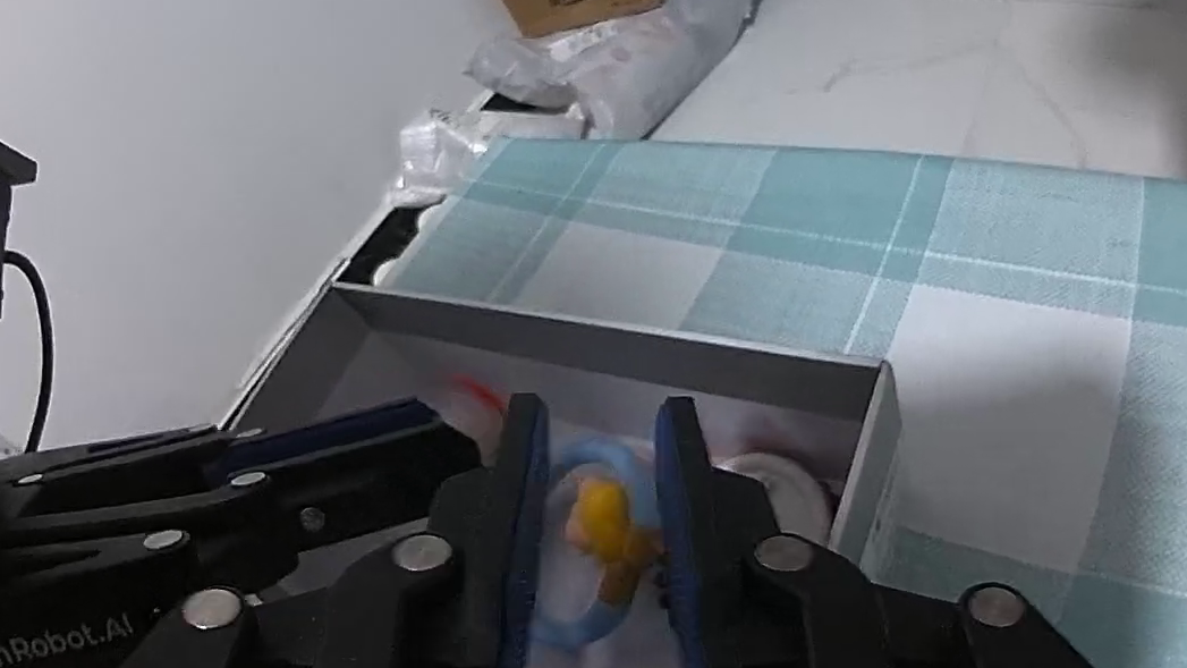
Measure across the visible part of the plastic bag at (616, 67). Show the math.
Physical span ≈ 40.1 cm
Edge pixels: (529, 104), (753, 10)
Apparent span = √((753 - 529)² + (104 - 10)²) = 243 px
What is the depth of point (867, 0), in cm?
104.2
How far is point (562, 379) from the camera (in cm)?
18.9
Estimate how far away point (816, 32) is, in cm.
104.1
